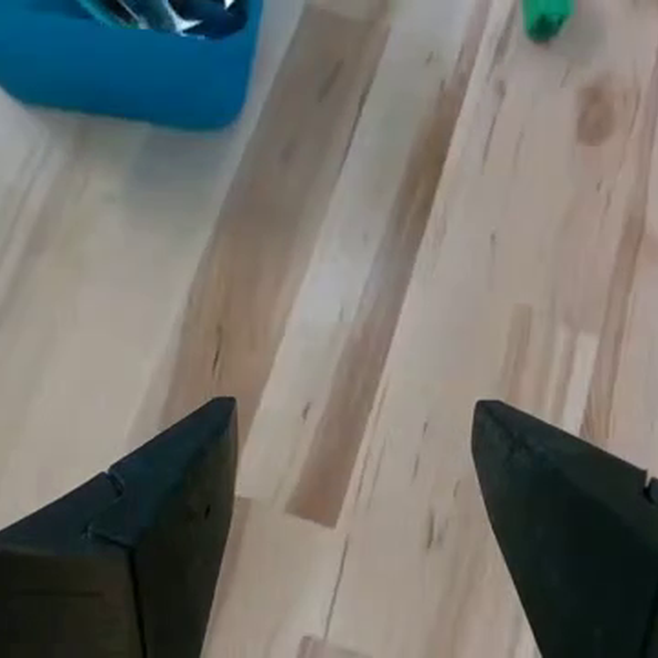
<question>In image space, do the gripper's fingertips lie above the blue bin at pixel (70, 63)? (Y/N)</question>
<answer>N.</answer>
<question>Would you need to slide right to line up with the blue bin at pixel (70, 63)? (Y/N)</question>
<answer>N</answer>
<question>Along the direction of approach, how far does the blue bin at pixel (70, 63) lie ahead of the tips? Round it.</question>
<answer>15 centimeters ahead.</answer>
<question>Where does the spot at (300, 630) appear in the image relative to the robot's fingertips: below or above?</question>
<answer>In the image, the spot at (300, 630) is below the robot's fingertips.</answer>
